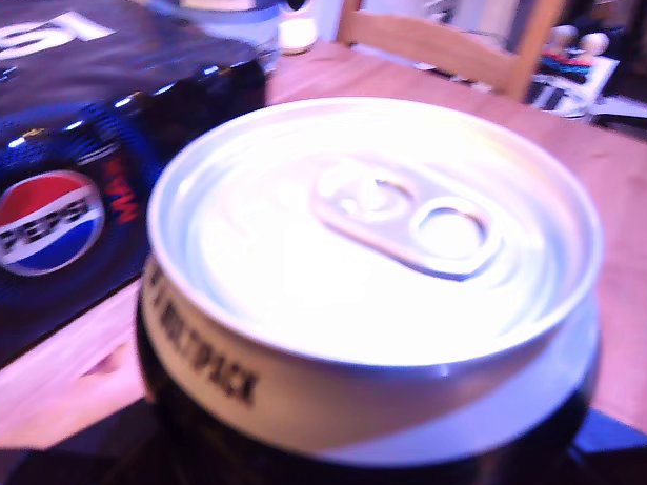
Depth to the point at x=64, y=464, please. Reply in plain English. Along the camera's viewing axis, the point at x=64, y=464 is 6.5 centimeters out.
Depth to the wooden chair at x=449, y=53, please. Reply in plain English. Along the camera's viewing axis, the wooden chair at x=449, y=53 is 71.4 centimeters out.
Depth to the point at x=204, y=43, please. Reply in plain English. Along the camera's viewing axis, the point at x=204, y=43 is 35.2 centimeters out.
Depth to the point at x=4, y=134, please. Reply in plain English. Along the camera's viewing axis, the point at x=4, y=134 is 23.9 centimeters out.
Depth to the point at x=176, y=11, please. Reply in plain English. Along the camera's viewing axis, the point at x=176, y=11 is 50.8 centimeters out.
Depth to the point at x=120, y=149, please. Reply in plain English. Along the camera's viewing axis, the point at x=120, y=149 is 28.1 centimeters out.
